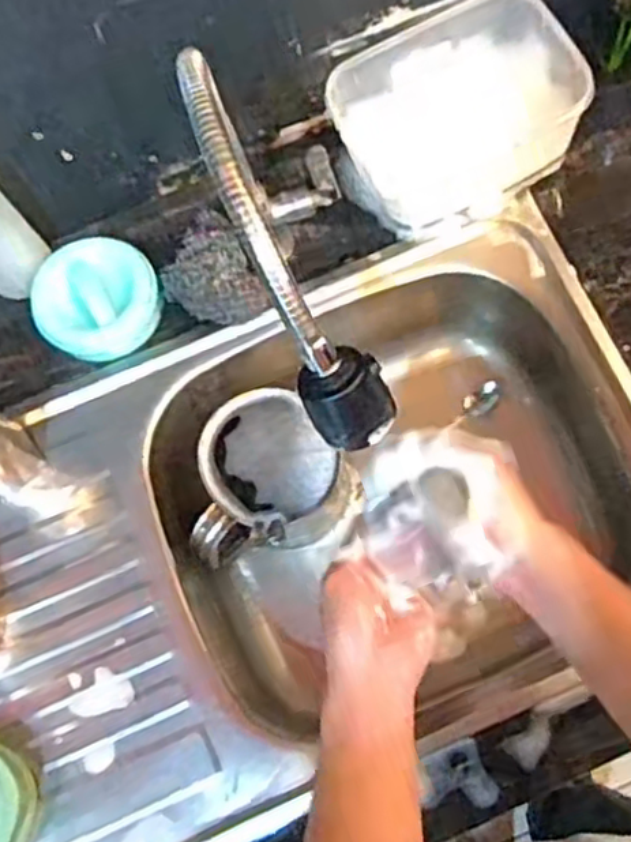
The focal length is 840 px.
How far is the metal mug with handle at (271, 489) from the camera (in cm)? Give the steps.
Opposite edges: (274, 387), (275, 546)
Actual size ≈ 14.0 cm
Size in pixels = √((275 − 274)² + (546 − 387)²) = 159 px
Depth = focal length × actual size ÷ size in pixels = 840 × 14.0 ÷ 159 = 74.0 cm
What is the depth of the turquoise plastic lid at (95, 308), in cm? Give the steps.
Opposite edges: (28, 297), (163, 297)
Actual size ≈ 11.4 cm
Size in pixels = 163 − 28 = 135 px
Depth = focal length × actual size ÷ size in pixels = 840 × 11.4 ÷ 135 = 70.9 cm
